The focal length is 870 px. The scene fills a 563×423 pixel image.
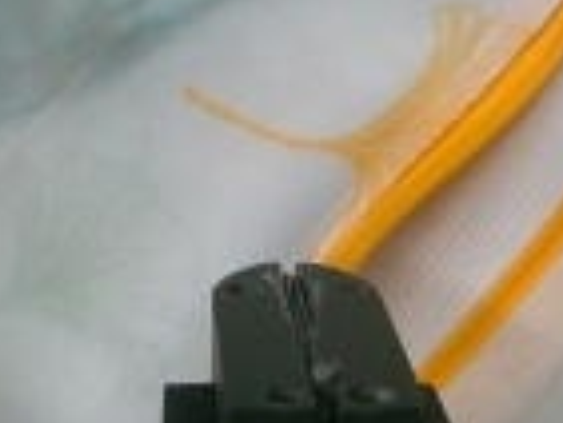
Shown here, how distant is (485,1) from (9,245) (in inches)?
3.52

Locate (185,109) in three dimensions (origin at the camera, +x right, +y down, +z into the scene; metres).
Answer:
(-0.017, -0.017, 0.153)

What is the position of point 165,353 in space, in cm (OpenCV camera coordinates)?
(-1.8, 2.2, 13.3)

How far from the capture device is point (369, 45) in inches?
5.89

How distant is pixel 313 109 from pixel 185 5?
36 millimetres

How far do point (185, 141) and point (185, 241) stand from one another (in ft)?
0.062

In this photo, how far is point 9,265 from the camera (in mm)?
147

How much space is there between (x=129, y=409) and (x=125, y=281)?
22 millimetres

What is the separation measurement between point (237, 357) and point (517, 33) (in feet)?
0.272

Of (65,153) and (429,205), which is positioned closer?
(429,205)

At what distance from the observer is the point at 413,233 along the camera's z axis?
13.2 cm

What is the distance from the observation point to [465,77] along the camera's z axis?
141 millimetres

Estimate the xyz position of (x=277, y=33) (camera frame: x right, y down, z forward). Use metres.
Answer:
(-0.001, -0.031, 0.156)

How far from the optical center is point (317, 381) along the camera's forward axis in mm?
82

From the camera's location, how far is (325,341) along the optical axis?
0.285ft

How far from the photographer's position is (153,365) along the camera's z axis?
132 millimetres

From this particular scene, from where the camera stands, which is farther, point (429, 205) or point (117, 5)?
point (117, 5)

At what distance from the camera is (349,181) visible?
0.138 meters

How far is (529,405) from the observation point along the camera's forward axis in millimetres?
114
